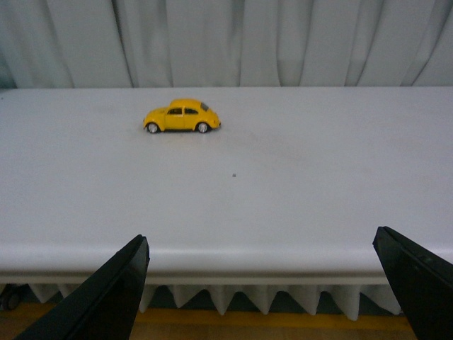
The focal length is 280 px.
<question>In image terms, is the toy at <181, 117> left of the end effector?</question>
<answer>yep</answer>
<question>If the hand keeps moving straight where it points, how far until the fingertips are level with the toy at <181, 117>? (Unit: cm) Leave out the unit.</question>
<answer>37.6</answer>
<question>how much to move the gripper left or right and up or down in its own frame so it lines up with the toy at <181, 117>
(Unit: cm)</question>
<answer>left by 8.4 and down by 8.5</answer>
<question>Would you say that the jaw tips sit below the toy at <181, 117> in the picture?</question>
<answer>yep</answer>
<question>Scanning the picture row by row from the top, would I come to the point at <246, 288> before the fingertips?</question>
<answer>nope</answer>
